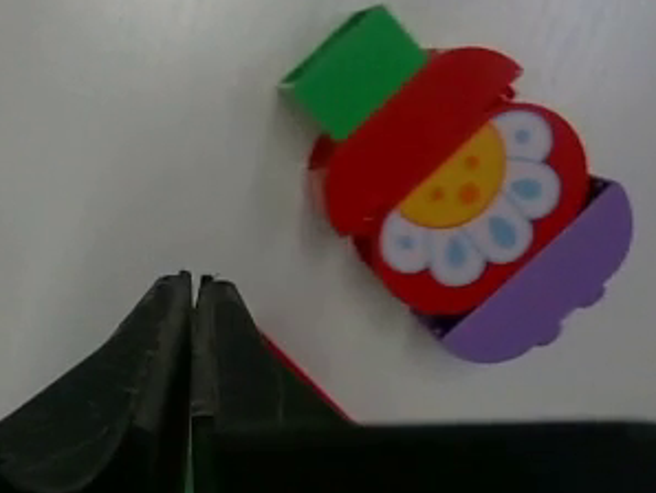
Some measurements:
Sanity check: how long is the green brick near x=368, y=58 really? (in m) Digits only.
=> 0.031
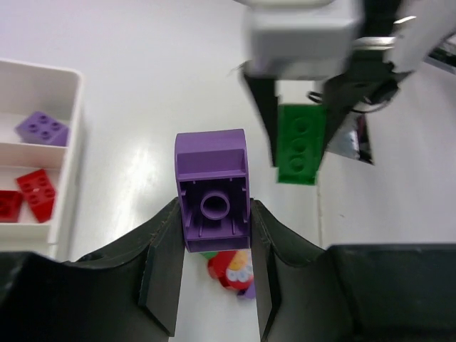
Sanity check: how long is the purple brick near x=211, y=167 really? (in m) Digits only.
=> 0.061
